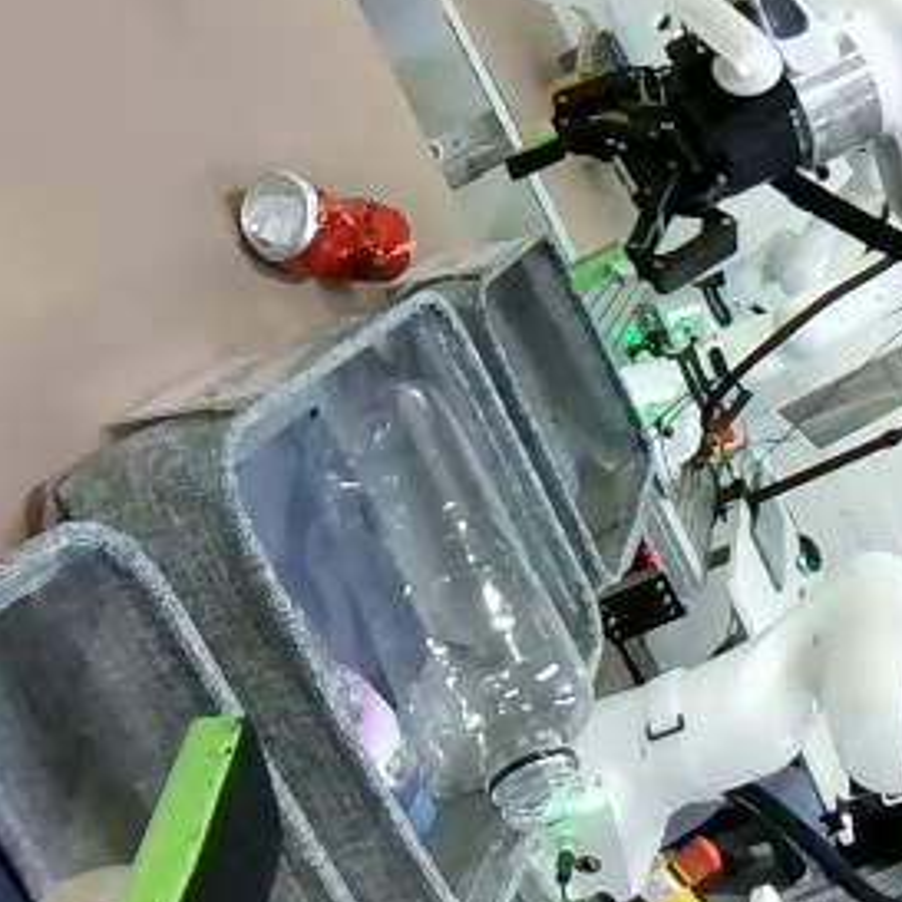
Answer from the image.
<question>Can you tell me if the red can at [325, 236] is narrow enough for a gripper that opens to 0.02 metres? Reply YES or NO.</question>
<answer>NO</answer>
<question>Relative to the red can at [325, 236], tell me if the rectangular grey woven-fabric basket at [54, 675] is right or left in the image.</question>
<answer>left</answer>
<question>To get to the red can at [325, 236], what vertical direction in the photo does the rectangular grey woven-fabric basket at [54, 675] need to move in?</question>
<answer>up</answer>
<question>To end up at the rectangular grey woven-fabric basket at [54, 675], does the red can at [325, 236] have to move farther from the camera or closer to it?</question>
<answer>closer</answer>
